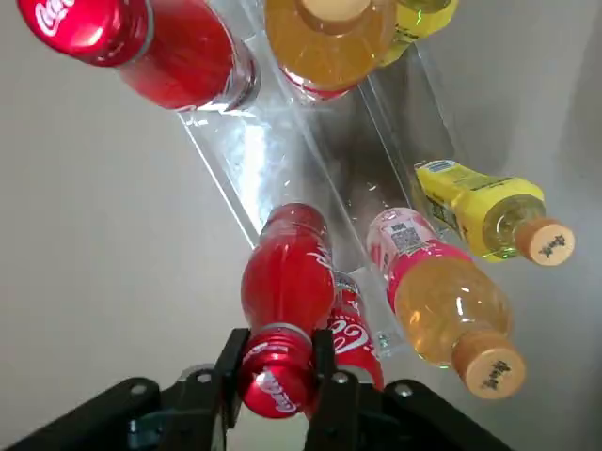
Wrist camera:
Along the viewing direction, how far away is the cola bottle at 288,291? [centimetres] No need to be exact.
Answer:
Roughly 17 centimetres.
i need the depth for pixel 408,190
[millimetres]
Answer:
Roughly 441 millimetres.
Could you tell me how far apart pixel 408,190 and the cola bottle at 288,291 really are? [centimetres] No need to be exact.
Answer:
Roughly 31 centimetres.
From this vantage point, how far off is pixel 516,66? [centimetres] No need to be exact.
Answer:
Roughly 40 centimetres.
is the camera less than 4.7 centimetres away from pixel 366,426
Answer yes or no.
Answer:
No.
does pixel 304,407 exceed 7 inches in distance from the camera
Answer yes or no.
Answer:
No.
